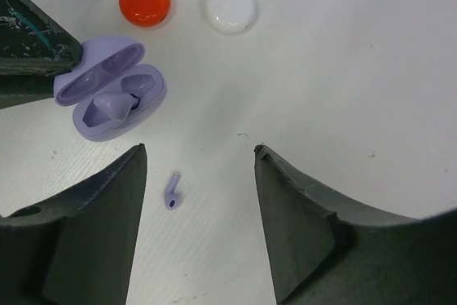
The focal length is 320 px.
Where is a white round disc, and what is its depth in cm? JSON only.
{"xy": [230, 4], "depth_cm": 29.7}
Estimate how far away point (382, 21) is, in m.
0.317
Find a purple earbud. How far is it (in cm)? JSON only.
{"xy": [173, 199], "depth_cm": 28.7}
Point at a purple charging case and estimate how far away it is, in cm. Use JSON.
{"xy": [109, 69], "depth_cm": 14.6}
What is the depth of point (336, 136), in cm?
30.2
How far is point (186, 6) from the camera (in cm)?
31.6
